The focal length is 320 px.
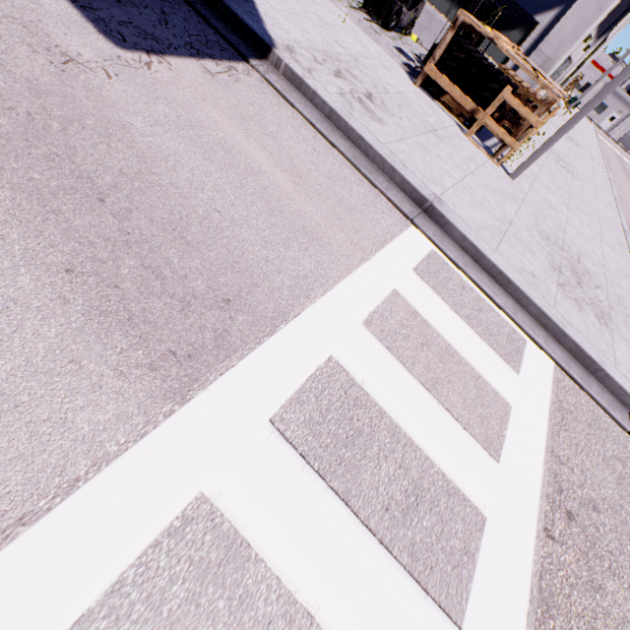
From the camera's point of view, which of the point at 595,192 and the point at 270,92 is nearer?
the point at 270,92

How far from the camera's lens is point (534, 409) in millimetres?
3736

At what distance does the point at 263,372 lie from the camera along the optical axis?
2404mm

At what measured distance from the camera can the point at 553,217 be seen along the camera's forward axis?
307 inches

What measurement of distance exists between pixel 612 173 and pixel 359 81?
28.0 metres

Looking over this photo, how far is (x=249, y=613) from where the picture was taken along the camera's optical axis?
1.66 m

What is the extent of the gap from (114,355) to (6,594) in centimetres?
114

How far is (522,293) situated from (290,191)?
12.2 feet

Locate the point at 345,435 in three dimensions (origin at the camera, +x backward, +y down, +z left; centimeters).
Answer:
(-244, 94, -23)

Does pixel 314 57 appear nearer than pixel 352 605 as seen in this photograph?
No

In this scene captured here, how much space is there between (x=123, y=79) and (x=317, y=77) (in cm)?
324

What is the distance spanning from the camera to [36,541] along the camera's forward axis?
1454 millimetres

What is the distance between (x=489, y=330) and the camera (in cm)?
421

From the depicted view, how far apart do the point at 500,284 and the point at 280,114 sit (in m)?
4.19

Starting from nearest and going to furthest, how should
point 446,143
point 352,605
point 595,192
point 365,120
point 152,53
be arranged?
point 352,605 → point 152,53 → point 365,120 → point 446,143 → point 595,192

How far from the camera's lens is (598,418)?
14.1 ft

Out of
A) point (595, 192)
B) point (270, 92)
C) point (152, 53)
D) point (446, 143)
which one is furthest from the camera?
point (595, 192)

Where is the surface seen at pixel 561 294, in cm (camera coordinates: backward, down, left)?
(-532, -34, -416)

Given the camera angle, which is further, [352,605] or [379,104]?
[379,104]

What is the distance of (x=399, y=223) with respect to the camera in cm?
458

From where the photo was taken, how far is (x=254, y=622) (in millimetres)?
1650

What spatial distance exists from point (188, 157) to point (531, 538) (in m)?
4.84

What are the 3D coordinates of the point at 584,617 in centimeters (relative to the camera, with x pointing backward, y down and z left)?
(-258, 248, -220)
